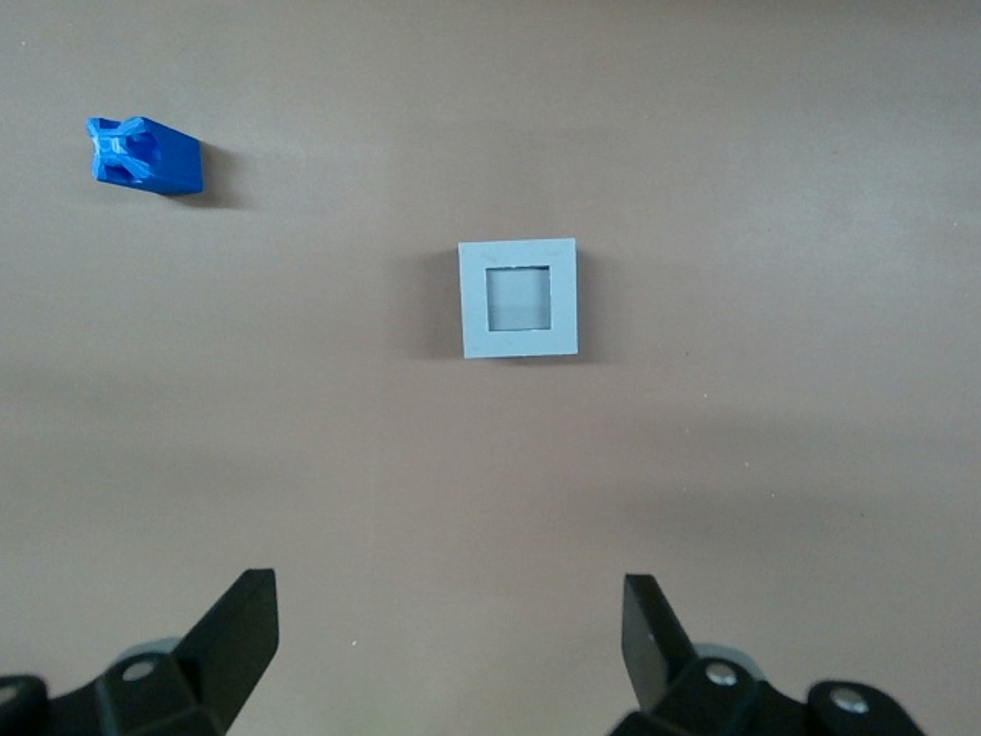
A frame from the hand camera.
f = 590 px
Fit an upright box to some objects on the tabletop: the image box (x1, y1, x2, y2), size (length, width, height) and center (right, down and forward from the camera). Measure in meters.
blue plastic block: [87, 117, 204, 195], [0.051, 0.047, 0.089], [-0.271, -0.167, 0.476] m

